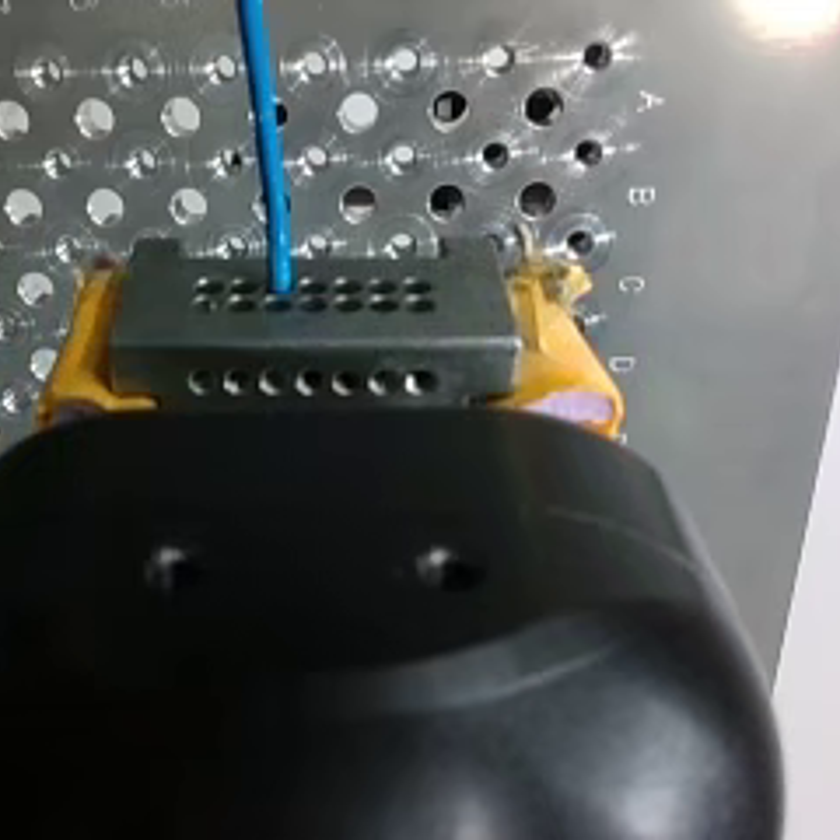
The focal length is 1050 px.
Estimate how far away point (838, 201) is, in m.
0.234
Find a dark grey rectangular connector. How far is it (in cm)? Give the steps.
Position in the image: (393, 330)
Edge pixels: (117, 325), (516, 325)
Size in pixels = 516 - 117 = 399 px
Physical size ~ 4.7 cm
Distance = focal length * physical size / size in pixels = 1050 * 4.7 / 399 = 12.4 cm
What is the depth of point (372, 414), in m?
0.093
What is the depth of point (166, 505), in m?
0.084
